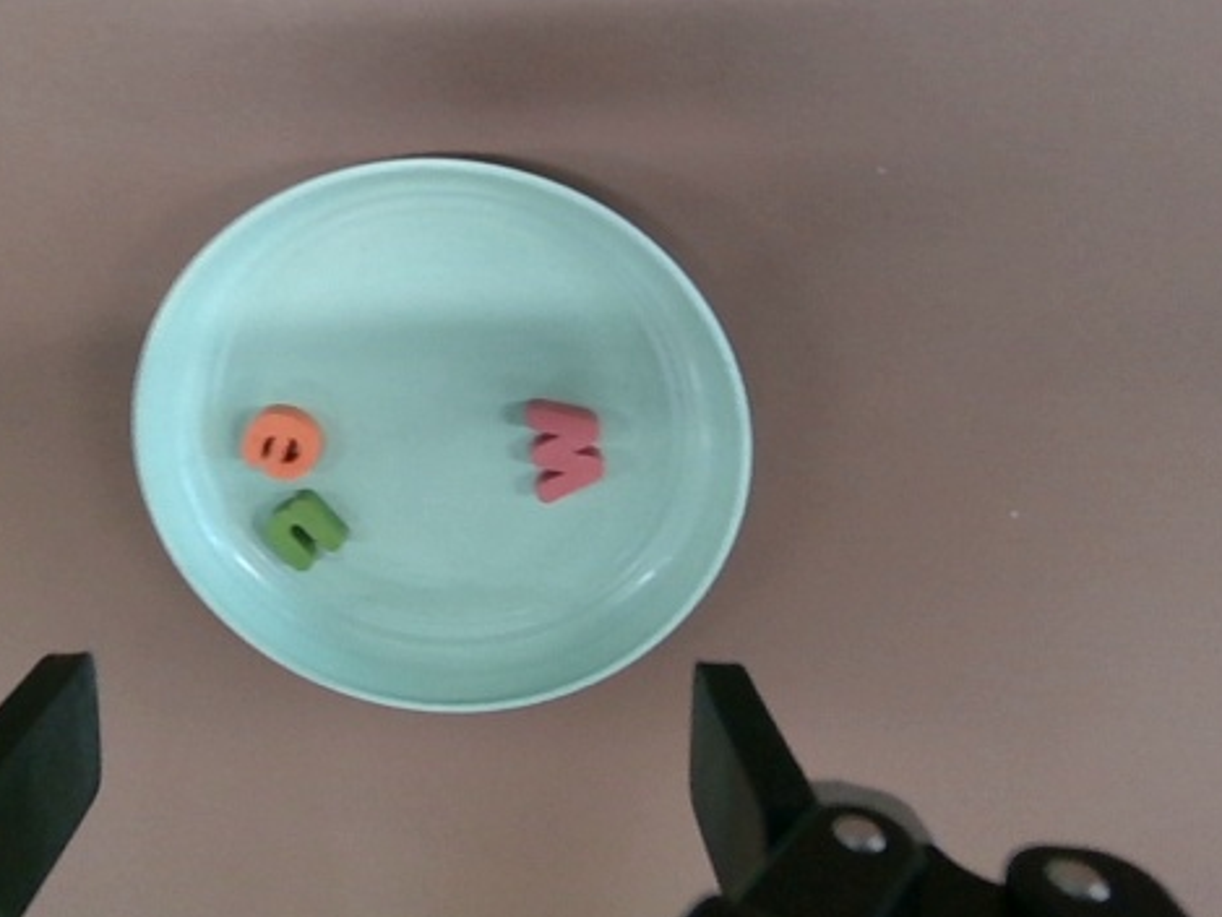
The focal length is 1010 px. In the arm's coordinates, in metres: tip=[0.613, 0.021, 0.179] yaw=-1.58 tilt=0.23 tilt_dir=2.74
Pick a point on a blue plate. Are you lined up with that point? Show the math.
Blue plate: at (415, 298)
Spot straight below the gripper: (478, 324)
Offset right in the image: about -0.021 m
Offset up in the image: about 0.009 m
Image right, in the arm's axes = (cos(yaw), sin(yaw)) = (cos(-1.58), sin(-1.58)) = (-0.009, -1.000)
Image up, in the arm's axes = (-sin(yaw), cos(yaw)) = (1.000, -0.009)
Move = offset right * image right + offset up * image up = -0.021 * (-0.009, -1.000) + 0.009 * (1.000, -0.009) = (0.009, 0.021) m
Target = tip + move = (0.613, 0.021) + (0.009, 0.021) = (0.622, 0.042) m
Length of the move = sqrt(0.009^2 + 0.021^2) = 0.023 m
Lined up (within 0.02 m)? 0.023 >= 0.02, so no
